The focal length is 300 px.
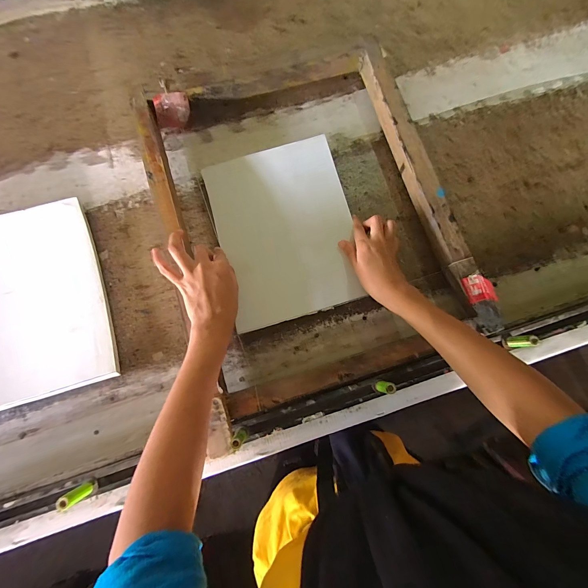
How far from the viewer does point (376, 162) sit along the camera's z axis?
19.82 inches

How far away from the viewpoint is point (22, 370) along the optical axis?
42.0 cm

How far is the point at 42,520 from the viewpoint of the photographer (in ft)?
1.299

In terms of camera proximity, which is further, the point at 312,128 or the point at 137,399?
the point at 312,128

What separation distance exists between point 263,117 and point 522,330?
51.7 cm

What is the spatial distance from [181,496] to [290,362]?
0.681ft

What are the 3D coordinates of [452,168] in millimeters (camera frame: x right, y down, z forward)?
(264, -208, 502)

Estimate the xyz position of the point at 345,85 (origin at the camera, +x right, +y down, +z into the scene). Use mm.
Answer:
(90, -360, 527)

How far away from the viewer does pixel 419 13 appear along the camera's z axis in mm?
570

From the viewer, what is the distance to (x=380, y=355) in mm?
393

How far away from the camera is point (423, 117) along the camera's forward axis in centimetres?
52.4

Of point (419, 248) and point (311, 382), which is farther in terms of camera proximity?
point (419, 248)

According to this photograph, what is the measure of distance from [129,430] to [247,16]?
2.355 feet

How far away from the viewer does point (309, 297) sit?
447mm

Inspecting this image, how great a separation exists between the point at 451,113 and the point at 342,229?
0.299 m

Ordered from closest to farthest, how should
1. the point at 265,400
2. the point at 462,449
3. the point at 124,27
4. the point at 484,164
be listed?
1. the point at 265,400
2. the point at 484,164
3. the point at 124,27
4. the point at 462,449

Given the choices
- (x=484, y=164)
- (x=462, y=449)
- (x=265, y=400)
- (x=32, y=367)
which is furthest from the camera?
(x=462, y=449)

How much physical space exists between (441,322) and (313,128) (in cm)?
37.7

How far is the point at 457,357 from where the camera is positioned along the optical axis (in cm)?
34.4

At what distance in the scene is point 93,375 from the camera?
411 mm

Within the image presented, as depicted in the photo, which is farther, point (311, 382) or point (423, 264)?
point (423, 264)

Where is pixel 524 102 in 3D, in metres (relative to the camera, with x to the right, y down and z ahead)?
(0.402, -0.333, 0.525)

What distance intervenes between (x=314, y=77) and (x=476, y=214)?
13.92 inches
